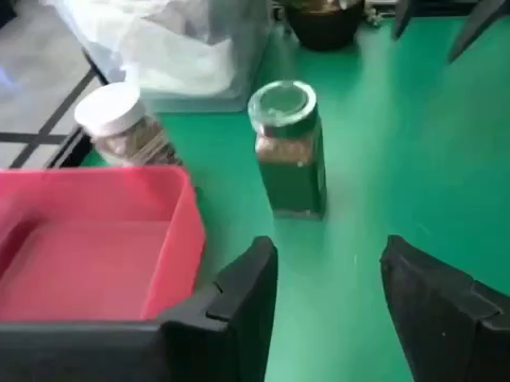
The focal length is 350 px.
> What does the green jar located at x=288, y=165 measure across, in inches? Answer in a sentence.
The width of the green jar located at x=288, y=165 is 2 inches.
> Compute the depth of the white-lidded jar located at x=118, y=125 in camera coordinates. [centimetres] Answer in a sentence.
From the viewpoint of this photo, the white-lidded jar located at x=118, y=125 is 23 centimetres away.
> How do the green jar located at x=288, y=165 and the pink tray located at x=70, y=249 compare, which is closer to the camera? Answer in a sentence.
Between the green jar located at x=288, y=165 and the pink tray located at x=70, y=249, the one closer to the camera is the green jar.
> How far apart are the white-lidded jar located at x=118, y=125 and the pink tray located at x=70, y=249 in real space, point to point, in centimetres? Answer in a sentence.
The straight-line distance between the white-lidded jar located at x=118, y=125 and the pink tray located at x=70, y=249 is 14 centimetres.
